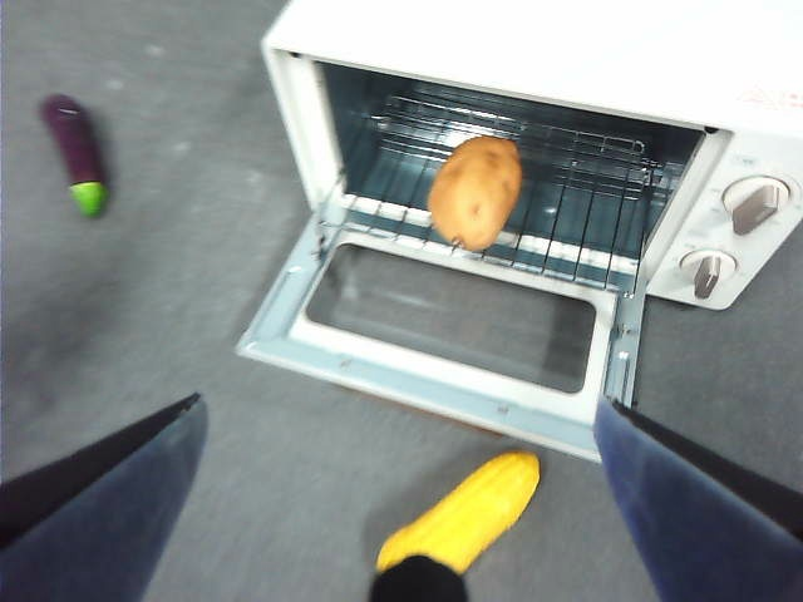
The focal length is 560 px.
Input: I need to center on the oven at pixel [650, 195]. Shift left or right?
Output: From what I can see, right.
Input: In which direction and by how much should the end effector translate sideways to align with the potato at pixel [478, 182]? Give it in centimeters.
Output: Around 4.7 centimeters right.
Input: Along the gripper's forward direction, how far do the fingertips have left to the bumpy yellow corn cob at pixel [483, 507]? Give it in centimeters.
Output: Around 18.1 centimeters to go.
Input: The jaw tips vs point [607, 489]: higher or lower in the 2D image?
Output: In the 2D image, the jaw tips appear higher than point [607, 489].
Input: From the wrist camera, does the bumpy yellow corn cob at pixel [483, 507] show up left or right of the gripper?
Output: right
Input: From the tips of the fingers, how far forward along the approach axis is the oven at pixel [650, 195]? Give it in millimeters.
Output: The oven at pixel [650, 195]: 371 millimeters.
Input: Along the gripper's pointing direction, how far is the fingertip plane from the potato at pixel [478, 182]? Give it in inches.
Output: The potato at pixel [478, 182] is 11.0 inches ahead.
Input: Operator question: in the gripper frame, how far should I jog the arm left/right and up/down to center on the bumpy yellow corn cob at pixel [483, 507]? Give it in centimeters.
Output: The gripper should go 4.8 centimeters right and 18.8 centimeters down.
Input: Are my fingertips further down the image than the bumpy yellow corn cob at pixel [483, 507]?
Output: No.
